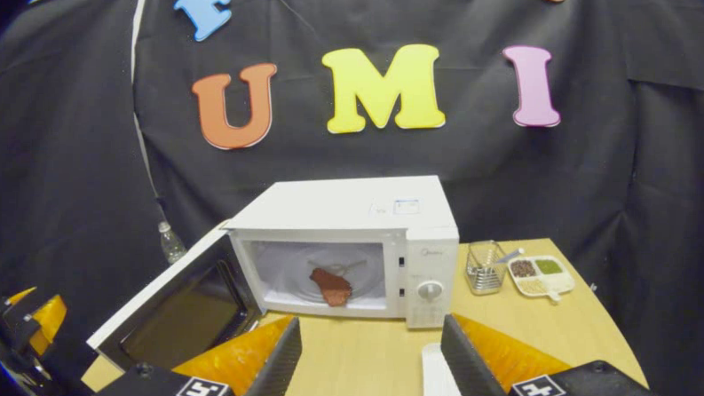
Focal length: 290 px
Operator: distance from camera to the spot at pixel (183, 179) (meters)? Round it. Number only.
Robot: 0.86
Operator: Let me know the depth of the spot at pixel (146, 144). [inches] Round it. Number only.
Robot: 30
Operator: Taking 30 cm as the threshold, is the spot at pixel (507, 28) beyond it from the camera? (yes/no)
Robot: Yes
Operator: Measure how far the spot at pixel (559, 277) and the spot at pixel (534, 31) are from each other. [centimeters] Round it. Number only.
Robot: 86
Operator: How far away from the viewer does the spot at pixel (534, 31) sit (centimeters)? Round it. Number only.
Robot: 63
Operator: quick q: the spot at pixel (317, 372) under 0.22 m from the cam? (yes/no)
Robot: No
